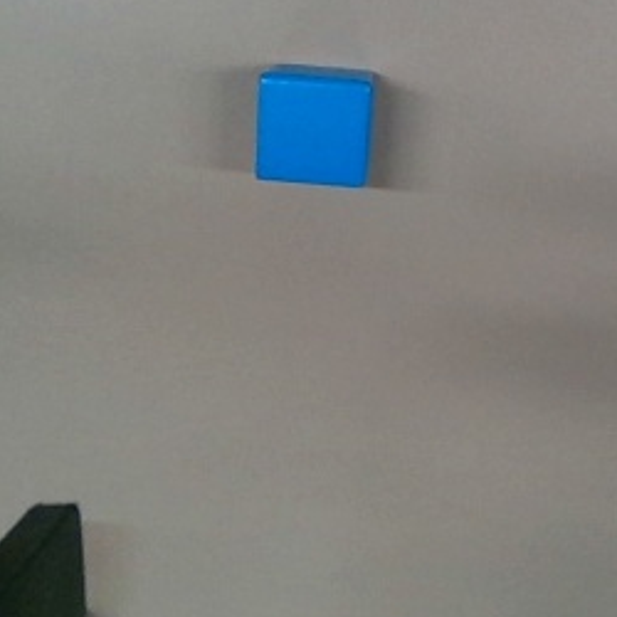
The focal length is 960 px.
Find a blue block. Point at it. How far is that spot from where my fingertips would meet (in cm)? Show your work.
Where the fingertips would meet: pixel (372, 534), depth ≈ 16.4 cm
Blue block: pixel (317, 109), depth ≈ 43.0 cm
Ahead = object depth - fingertip depth = 43.0 - 16.4 = 26.6 cm
Right of the fingertips ≈ -4.2 cm
Down from the fingertips ≈ -9.4 cm
Straight-line distance = √(ahead² + right² + down²) = √(26.6² + (-4.2)² + (-9.4)²) = 28.5 cm
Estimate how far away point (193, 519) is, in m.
0.530
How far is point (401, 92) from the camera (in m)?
0.478
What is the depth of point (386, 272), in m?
0.499
